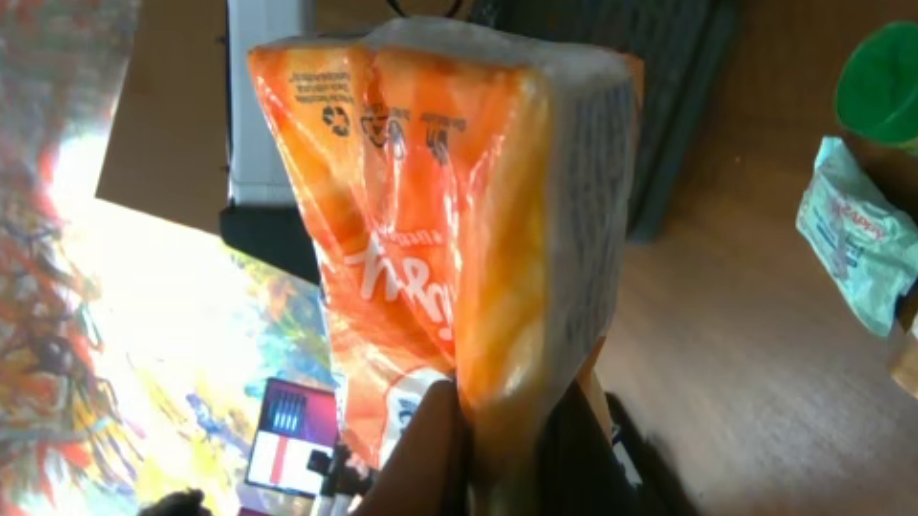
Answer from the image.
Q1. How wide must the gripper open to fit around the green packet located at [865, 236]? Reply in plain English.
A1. For the green packet located at [865, 236], the width is 2.3 inches.

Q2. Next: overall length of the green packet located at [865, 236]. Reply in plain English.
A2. The estimate for the length of the green packet located at [865, 236] is 4.2 inches.

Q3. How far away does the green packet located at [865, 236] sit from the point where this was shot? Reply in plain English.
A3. The distance from the camera to the green packet located at [865, 236] is 15.5 inches.

